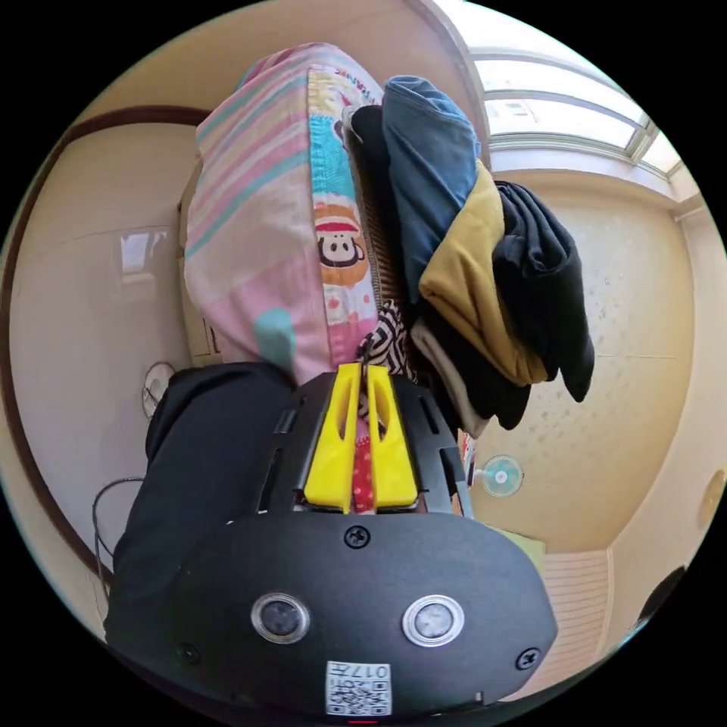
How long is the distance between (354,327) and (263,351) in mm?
132

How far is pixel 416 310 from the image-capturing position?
367mm

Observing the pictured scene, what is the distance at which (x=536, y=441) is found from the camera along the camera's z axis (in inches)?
67.05

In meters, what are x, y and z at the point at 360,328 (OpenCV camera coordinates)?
(-0.009, -0.058, 0.282)

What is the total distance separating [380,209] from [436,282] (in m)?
0.173

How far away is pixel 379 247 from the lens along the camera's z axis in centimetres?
31.4

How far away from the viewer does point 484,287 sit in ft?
0.884

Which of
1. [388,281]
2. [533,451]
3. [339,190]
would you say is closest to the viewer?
[339,190]

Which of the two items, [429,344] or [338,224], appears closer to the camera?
[338,224]

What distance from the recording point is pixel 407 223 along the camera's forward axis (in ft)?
0.938

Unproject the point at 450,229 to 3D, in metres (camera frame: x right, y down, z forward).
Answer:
(0.130, -0.224, 0.280)

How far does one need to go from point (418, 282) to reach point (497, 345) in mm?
161

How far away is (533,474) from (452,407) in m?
2.394

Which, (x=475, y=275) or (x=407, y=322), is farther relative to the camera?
(x=407, y=322)

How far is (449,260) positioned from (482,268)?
52mm

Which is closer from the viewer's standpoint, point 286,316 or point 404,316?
point 286,316

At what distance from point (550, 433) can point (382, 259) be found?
92.26 inches

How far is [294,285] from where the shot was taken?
0.253m

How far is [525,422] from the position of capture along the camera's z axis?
1.732 meters

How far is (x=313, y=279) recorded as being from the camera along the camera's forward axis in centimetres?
25.1

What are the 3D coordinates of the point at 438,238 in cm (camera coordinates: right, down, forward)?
(11.5, -21.5, 29.7)

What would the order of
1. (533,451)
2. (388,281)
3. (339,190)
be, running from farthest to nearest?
(533,451) → (388,281) → (339,190)

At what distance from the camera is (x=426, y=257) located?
0.303 meters
